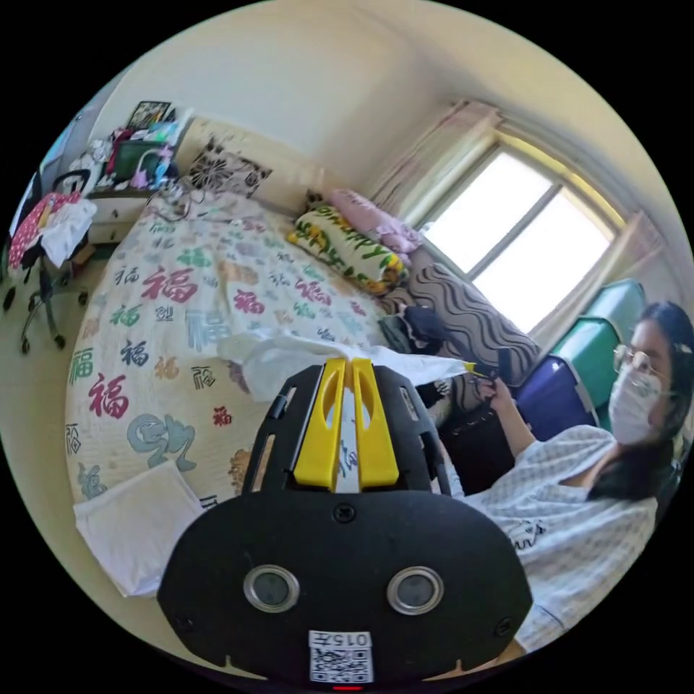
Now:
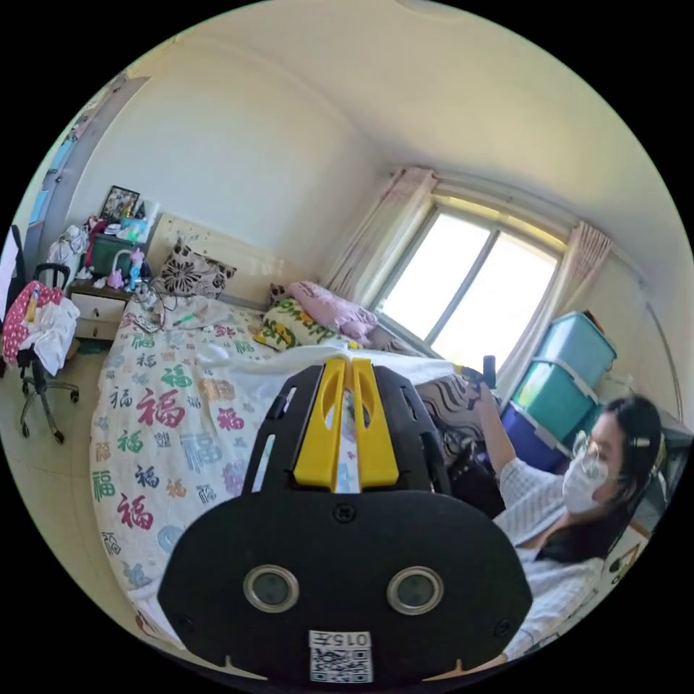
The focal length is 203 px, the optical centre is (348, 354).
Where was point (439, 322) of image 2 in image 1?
[487, 257]
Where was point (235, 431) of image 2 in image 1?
[252, 315]
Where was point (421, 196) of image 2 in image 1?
[484, 129]
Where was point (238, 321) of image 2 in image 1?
[269, 221]
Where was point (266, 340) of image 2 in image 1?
[298, 240]
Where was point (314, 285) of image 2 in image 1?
[356, 194]
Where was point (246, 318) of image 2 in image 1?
[278, 220]
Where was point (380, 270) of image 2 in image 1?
[431, 191]
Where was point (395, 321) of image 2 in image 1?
[438, 248]
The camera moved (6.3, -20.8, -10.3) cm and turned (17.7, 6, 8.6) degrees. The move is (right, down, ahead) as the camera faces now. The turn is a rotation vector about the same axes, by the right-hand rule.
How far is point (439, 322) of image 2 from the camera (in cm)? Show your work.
In image 1: (487, 257)
Lens distortion: too large to triangulate
Depth ~ 189.2 cm
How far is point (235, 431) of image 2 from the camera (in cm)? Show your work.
In image 1: (252, 315)
Lens distortion: too large to triangulate
Depth ~ 75.2 cm
